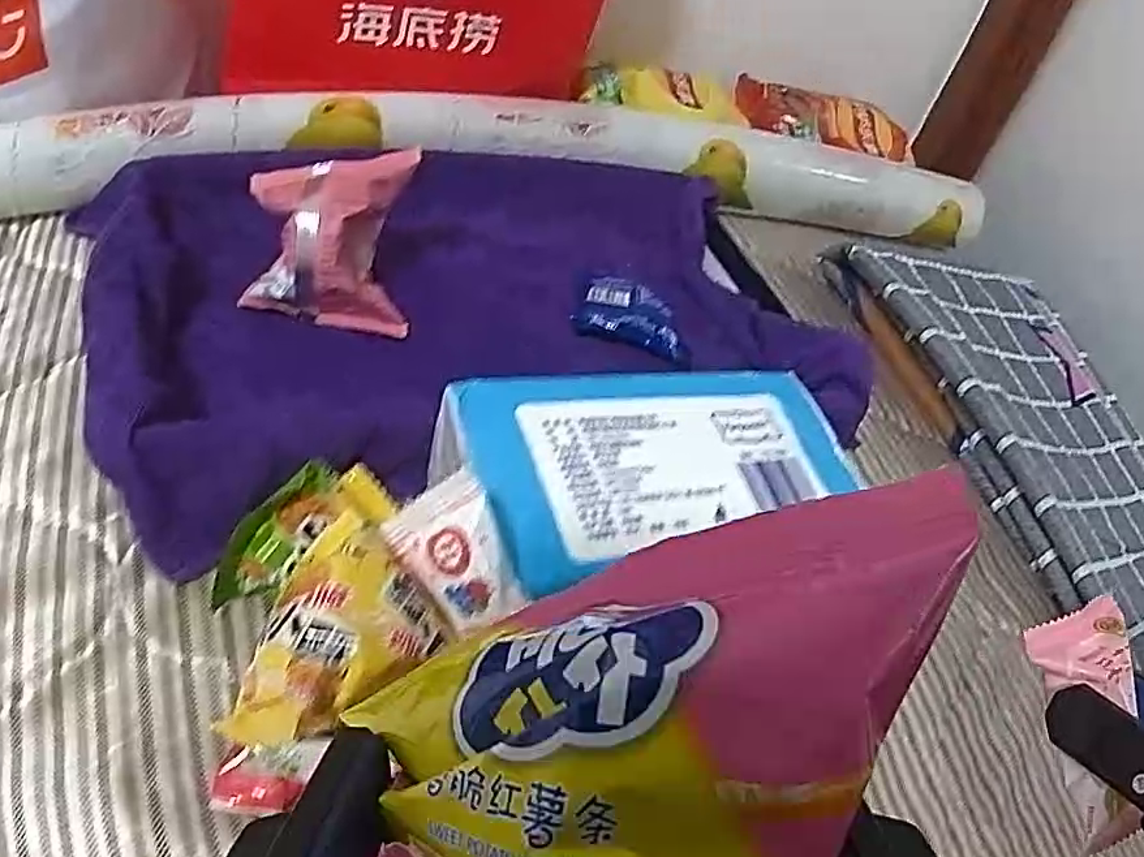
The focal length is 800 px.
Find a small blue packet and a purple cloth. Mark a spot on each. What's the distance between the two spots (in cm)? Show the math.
Small blue packet: pixel (627, 313), depth ≈ 39.0 cm
Purple cloth: pixel (464, 313), depth ≈ 38.1 cm
Difference in the image plane ≈ 8.0 cm
Depth difference = 39.0 - 38.1 = 0.9 cm
Straight-line distance = sqrt(difference in the image plane^2 + depth difference^2) = sqrt(8.0^2 + 0.9^2) = 8.1 cm
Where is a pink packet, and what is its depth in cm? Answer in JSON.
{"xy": [328, 240], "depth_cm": 31.4}
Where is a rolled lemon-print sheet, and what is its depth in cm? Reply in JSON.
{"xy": [464, 123], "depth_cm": 40.5}
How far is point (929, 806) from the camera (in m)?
0.297
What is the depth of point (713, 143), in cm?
47.6
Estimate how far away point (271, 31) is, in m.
0.366
